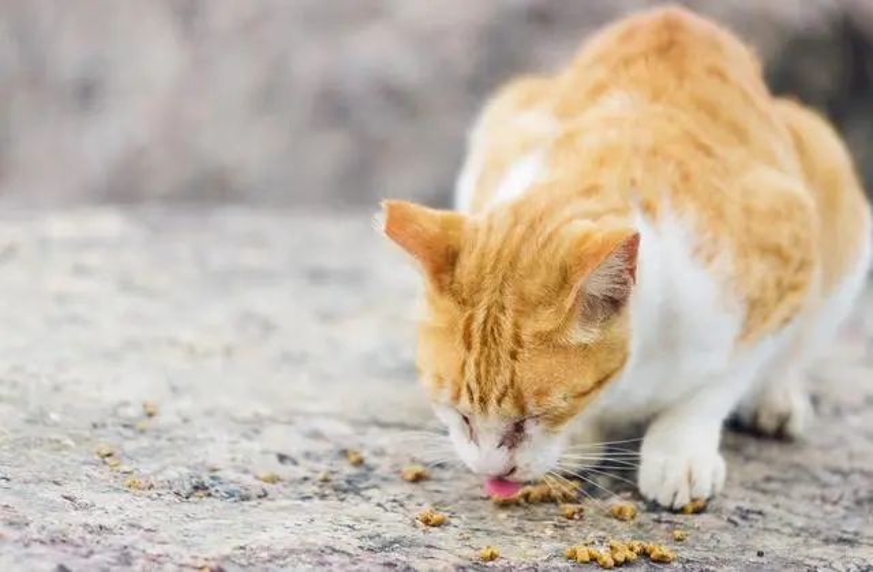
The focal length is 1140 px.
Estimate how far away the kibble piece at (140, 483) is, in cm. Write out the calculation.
Edges: (124, 482), (153, 486)
Physical size ≈ 5.7 cm
Size in the image = √((153 − 124)² + (486 − 482)²) = 29 px
Depth = focal length × physical size ÷ size in the image = 1140 × 5.7 ÷ 29 = 224.1 cm
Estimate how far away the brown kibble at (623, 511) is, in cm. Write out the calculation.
Edges: (609, 511), (637, 511)
Physical size ≈ 5.7 cm
Size in the image = 637 − 609 = 28 px
Depth = focal length × physical size ÷ size in the image = 1140 × 5.7 ÷ 28 = 232.1 cm
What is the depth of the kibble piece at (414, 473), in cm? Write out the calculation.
Edges: (400, 474), (429, 474)
Physical size ≈ 6.2 cm
Size in the image = 429 − 400 = 29 px
Depth = focal length × physical size ÷ size in the image = 1140 × 6.2 ÷ 29 = 243.7 cm
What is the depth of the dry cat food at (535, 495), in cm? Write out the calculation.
Edges: (491, 499), (580, 493)
Physical size ≈ 18.7 cm
Size in the image = √((580 − 491)² + (499 − 493)²) = 89 px
Depth = focal length × physical size ÷ size in the image = 1140 × 18.7 ÷ 89 = 239.5 cm
